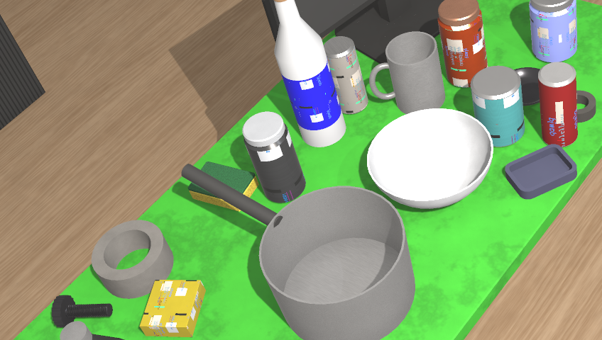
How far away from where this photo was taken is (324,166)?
1509mm

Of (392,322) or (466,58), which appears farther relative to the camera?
(466,58)

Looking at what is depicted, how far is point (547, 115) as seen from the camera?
54.19 inches

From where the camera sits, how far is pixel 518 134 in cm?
143.6

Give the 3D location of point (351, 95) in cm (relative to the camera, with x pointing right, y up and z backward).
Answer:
(8.3, 12.3, -154.1)

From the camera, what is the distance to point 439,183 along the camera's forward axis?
55.99 inches

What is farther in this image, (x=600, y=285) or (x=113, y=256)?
(x=600, y=285)

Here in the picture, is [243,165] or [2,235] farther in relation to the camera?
[2,235]

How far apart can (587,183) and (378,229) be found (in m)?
1.304

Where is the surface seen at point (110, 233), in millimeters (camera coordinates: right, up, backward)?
(-297, -99, -1451)

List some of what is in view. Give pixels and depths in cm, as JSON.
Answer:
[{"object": "bowl", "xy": [430, 157], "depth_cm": 146.0}, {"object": "pot", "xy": [331, 259], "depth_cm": 137.1}]

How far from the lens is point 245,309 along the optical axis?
1350mm

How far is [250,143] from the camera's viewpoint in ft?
4.540

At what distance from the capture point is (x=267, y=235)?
129.3cm

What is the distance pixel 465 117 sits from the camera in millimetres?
1427

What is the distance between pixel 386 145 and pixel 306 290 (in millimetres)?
270

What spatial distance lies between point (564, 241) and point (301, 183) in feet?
3.738

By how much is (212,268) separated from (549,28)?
25.81 inches
